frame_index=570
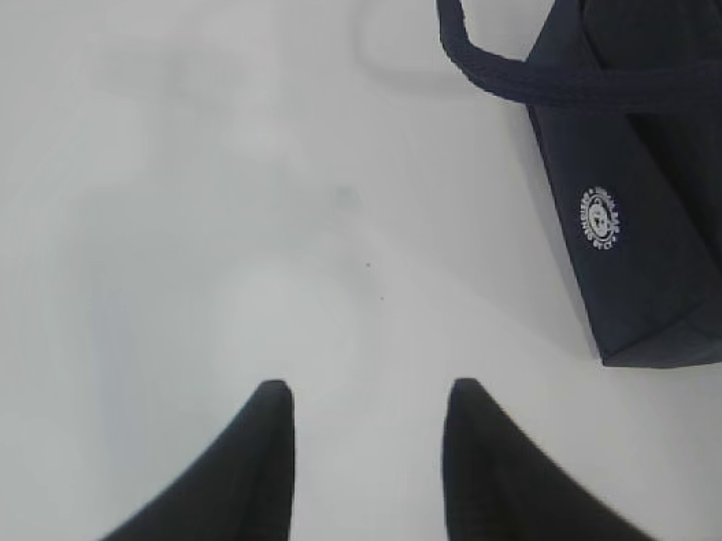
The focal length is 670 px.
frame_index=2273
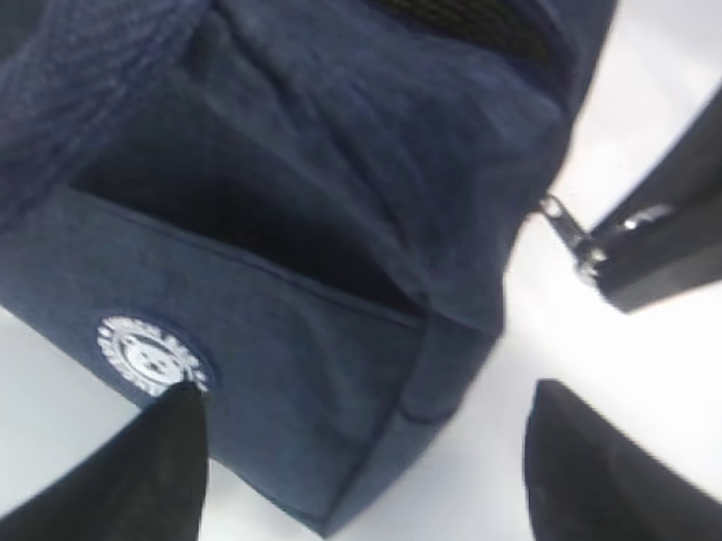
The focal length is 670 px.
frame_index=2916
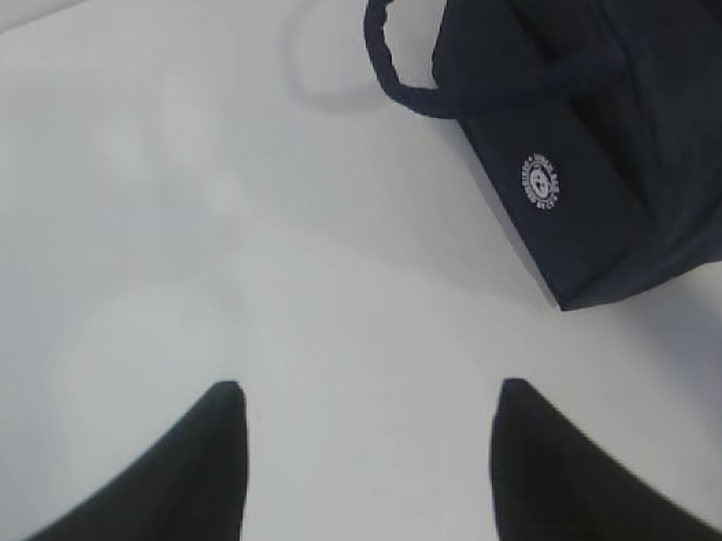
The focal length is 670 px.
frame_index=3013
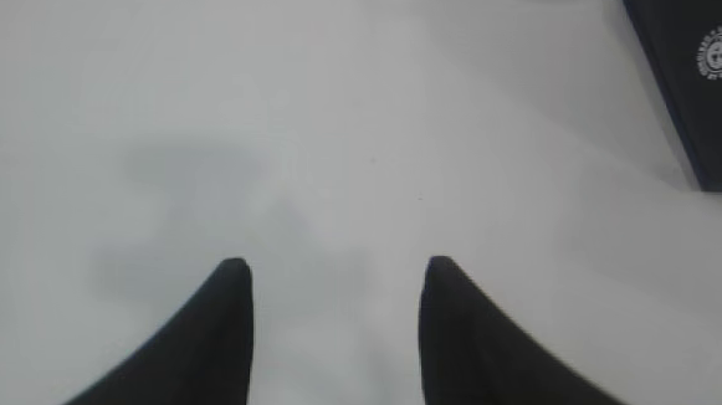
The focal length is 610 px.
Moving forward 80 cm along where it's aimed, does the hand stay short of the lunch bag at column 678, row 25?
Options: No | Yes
No
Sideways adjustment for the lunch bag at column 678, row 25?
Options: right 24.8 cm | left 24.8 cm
right 24.8 cm
